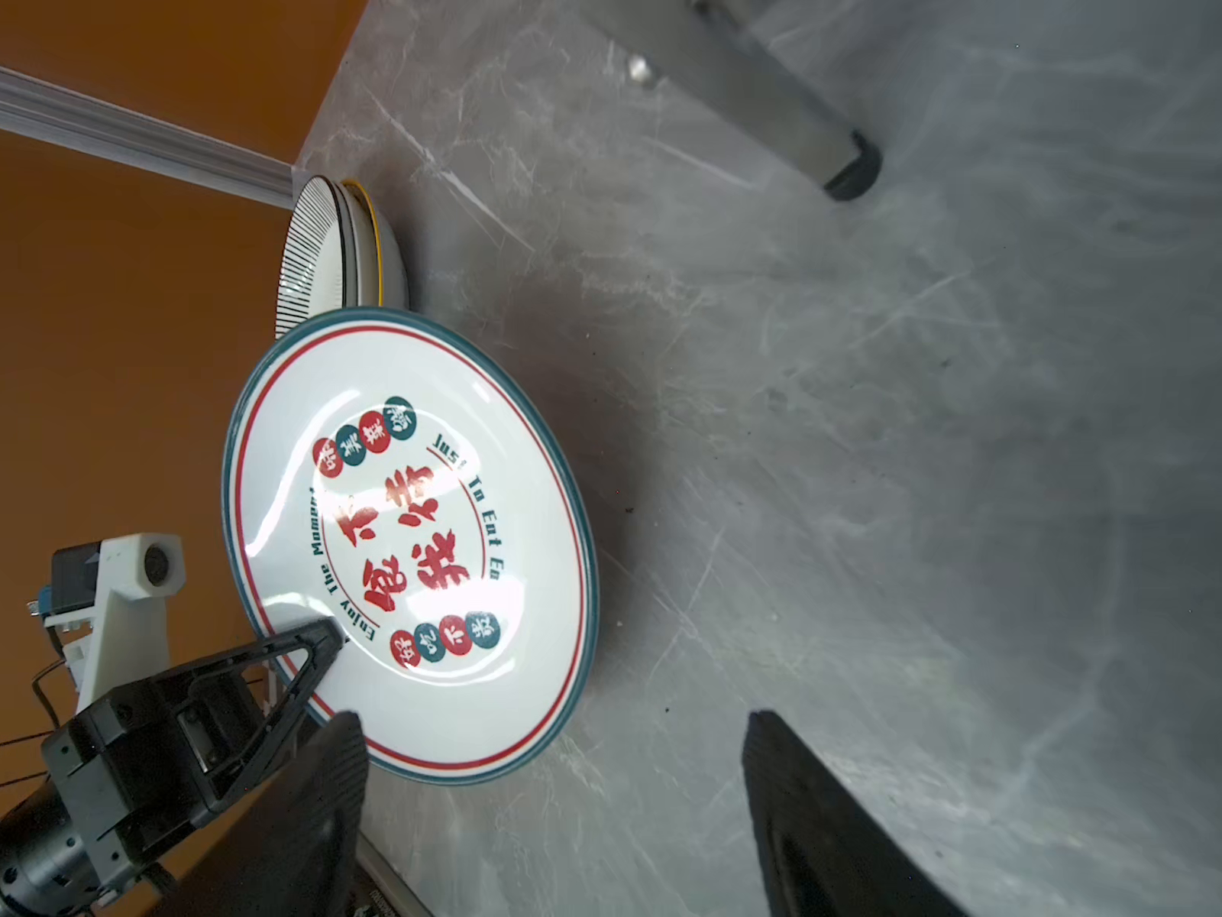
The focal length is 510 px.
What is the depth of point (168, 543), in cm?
28.0
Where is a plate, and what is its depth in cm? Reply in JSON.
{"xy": [417, 539], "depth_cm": 23.3}
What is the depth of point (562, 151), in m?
0.260
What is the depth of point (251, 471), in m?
0.251
